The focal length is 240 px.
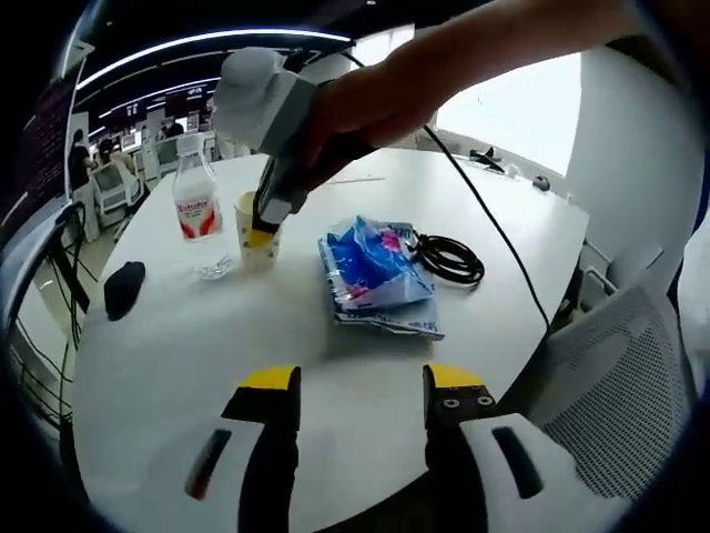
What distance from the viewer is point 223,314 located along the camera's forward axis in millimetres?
214

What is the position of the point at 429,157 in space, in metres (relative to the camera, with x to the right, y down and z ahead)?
(0.384, -0.618, 1.207)

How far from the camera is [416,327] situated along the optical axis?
0.21m

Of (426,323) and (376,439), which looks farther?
(426,323)

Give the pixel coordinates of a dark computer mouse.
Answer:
[122, 287]

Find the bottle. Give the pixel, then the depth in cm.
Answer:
(195, 211), 19.5 cm

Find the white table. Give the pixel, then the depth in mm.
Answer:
[200, 333], 188 mm

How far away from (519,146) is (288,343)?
2760mm

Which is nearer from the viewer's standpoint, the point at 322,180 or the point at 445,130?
the point at 322,180

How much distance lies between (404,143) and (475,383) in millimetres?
1900

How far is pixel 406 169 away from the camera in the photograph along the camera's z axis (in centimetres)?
82.2

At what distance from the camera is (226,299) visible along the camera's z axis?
232mm

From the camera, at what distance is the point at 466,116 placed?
224.2cm

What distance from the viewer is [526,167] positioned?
6.059 ft

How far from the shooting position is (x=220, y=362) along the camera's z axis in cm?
17.0

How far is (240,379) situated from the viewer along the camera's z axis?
162mm

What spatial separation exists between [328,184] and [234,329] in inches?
18.25

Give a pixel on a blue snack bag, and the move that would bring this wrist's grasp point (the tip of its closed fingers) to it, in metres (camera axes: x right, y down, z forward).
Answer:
(372,272), offset (0.012, -0.042, 0.123)

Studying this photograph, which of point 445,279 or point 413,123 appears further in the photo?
point 445,279

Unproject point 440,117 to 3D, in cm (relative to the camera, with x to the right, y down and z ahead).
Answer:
(103.5, -195.6, 253.7)

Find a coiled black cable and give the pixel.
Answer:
(449, 258)

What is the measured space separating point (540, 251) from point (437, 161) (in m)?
0.87
